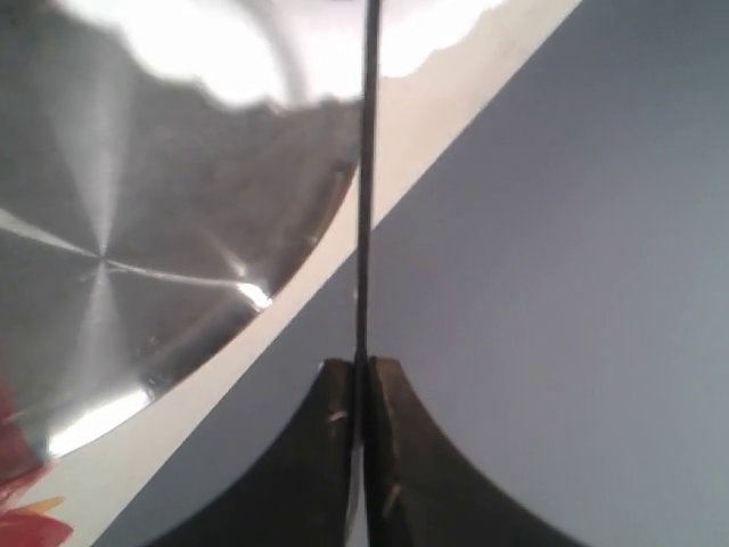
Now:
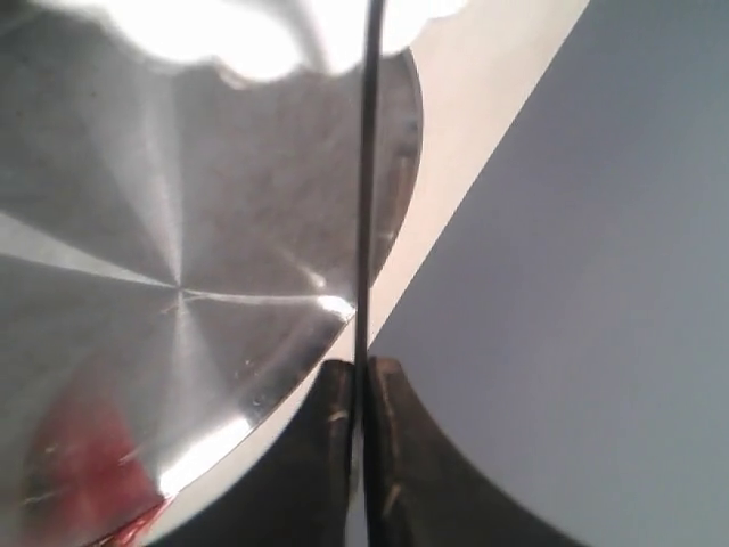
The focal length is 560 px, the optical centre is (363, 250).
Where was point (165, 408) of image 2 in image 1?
[62, 373]
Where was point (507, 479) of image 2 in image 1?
hidden
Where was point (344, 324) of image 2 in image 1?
[256, 314]
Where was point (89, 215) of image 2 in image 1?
[29, 178]
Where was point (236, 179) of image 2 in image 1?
[179, 166]
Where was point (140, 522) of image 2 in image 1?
[16, 483]
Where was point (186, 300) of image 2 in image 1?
[106, 270]
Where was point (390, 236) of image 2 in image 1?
[313, 239]
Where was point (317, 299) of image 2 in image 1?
[235, 286]
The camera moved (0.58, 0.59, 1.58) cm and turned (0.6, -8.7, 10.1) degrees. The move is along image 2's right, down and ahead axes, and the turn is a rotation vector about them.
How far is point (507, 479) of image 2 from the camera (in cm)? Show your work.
Same point in image 1: hidden, so can't triangulate
Depth by eye: about 44.6 cm
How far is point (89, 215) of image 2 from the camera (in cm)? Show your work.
Same point in image 1: (29, 178)
Lens distortion: small
Without the rotation = (29, 178) rotated by (-0.6, 8.7, -10.1) degrees = (129, 237)
Disparity in x = 129 - 89 = 40 px
Pixels from centre = 129 - 363 = -234 px
Depth = (focal length * move right - pixels from centre * move ahead) / disparity = (560 * 0.58 - (-234) * 1.58) / 40 = (324.8 - (-369.72)) / 40 = 694.52 / 40 = 17.4 cm
